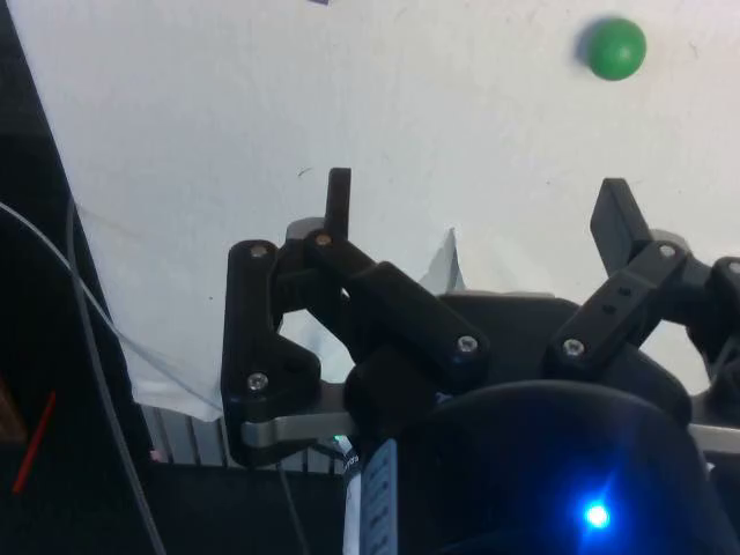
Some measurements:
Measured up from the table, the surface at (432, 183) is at 0.0 cm.
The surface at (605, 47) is 3.0 cm above the table.
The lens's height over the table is 51.9 cm.
